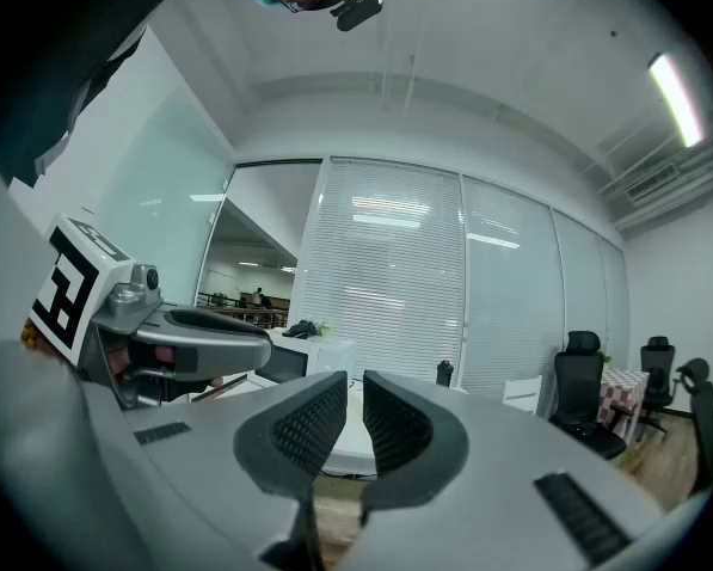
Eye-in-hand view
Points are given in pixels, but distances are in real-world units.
The distance of the spot at (357, 135) from the spot at (503, 296) is about 177.5 centimeters.
The distance of the spot at (351, 317) from the spot at (479, 220) is about 120.1 centimeters.
The distance of the spot at (391, 188) from the spot at (294, 358) is about 131.0 centimeters.
Comparing the spot at (351, 317) and the spot at (294, 358), the smaller distance from the camera belongs to the spot at (294, 358).
Looking through the camera, the spot at (342, 183) is about 130.1 centimeters away.
